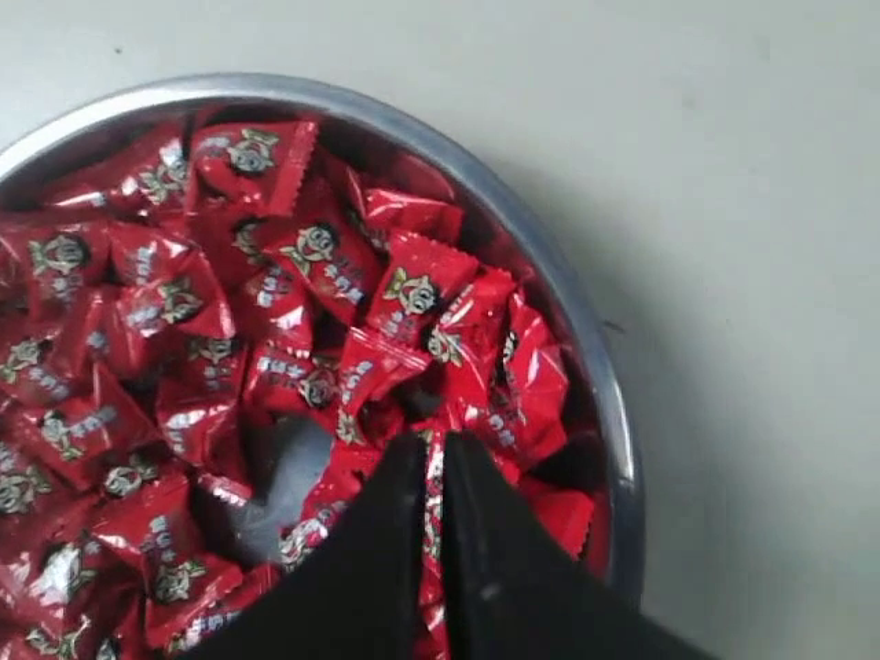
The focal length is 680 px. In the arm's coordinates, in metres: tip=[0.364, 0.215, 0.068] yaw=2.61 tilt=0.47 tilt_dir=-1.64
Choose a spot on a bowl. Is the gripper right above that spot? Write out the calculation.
Bowl: pixel (365, 129)
Where the gripper would land: (486, 432)
Offset right in the picture ≈ -0.034 m
Offset up in the picture ≈ 0.083 m
Picture right, in the arm's axes = (cos(yaw), sin(yaw)) = (cos(2.61), sin(2.61)) = (-0.862, 0.507)
Picture up, in the arm's axes = (-sin(yaw), cos(yaw)) = (-0.507, -0.862)
Move = offset right * picture right + offset up * picture up = -0.034 * (-0.862, 0.507) + 0.083 * (-0.507, -0.862) = (-0.013, -0.089) m
New position = tip + move = (0.364, 0.215) + (-0.013, -0.089) = (0.351, 0.126) m
Distance to move = sqrt((-0.013)^2 + (-0.089)^2) = 0.090 m
Lined up (within 0.02 m)? 0.090 >= 0.02, so no
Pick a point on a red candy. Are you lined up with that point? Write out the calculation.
Red candy: pixel (426, 274)
Where the gripper would land: (486, 432)
Offset right in the picture ≈ -0.018 m
Offset up in the picture ≈ 0.044 m
Picture right, in the arm's axes = (cos(yaw), sin(yaw)) = (cos(2.61), sin(2.61)) = (-0.862, 0.507)
Picture up, in the arm's axes = (-sin(yaw), cos(yaw)) = (-0.507, -0.862)
Move = offset right * picture right + offset up * picture up = -0.018 * (-0.862, 0.507) + 0.044 * (-0.507, -0.862) = (-0.007, -0.047) m
New position = tip + move = (0.364, 0.215) + (-0.007, -0.047) = (0.357, 0.168) m
Distance to move = sqrt((-0.007)^2 + (-0.047)^2) = 0.048 m
Lined up (within 0.02 m)? 0.048 >= 0.02, so no
